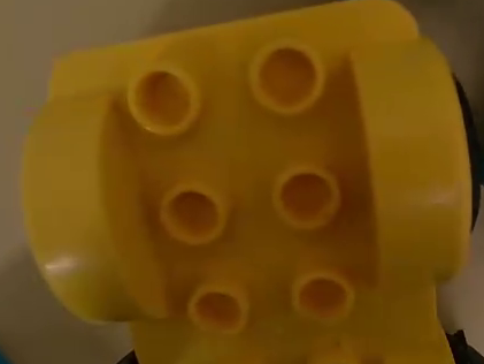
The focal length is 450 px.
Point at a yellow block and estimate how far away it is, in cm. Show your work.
Location: (251, 210)
Endpoints: (31, 248), (469, 241)
Size in pixels = √((469 − 31)² + (248 − 241)²) = 438 px
True size ≈ 5.5 cm
Distance from the camera = focal length × true size ÷ size in pixels = 450 × 5.5 ÷ 438 = 5.7 cm
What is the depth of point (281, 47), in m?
0.055
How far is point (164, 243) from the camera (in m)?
0.063
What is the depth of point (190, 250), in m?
0.063
